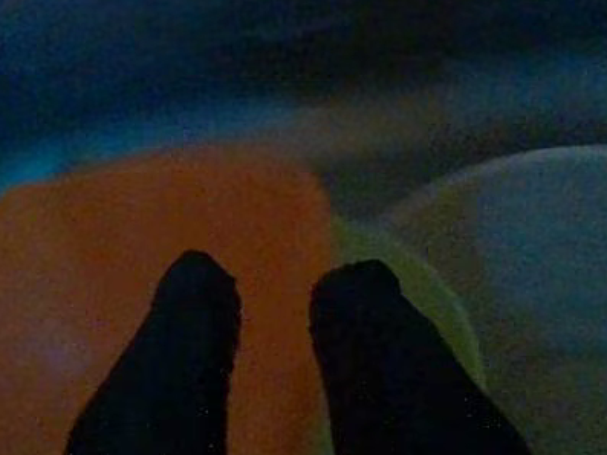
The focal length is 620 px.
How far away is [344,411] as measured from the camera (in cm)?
7.6

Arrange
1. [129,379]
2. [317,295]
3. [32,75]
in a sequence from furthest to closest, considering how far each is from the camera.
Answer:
[32,75] → [317,295] → [129,379]

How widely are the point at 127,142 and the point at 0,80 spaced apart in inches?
2.73

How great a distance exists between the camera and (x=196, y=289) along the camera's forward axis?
84mm

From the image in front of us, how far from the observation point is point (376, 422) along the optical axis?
68 millimetres

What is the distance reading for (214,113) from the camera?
30.3cm

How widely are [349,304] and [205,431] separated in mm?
30

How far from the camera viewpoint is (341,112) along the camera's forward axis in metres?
0.31

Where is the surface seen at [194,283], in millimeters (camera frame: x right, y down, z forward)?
(-16, 8, 85)

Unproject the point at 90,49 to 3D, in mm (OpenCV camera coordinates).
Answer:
(-97, -81, 268)

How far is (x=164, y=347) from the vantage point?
0.233ft

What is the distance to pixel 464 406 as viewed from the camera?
6.7 centimetres

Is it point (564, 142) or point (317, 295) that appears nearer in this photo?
point (317, 295)

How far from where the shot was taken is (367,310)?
82mm

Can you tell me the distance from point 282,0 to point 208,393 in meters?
0.24

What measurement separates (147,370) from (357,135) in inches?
9.79

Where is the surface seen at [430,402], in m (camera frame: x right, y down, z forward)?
(0.013, 0.018, 0.067)

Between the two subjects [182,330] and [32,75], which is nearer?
[182,330]

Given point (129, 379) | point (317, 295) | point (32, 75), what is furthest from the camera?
point (32, 75)

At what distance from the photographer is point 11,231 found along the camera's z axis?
247mm

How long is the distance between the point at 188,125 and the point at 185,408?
0.26 m

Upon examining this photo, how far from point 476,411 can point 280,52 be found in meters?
0.25

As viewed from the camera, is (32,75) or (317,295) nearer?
(317,295)
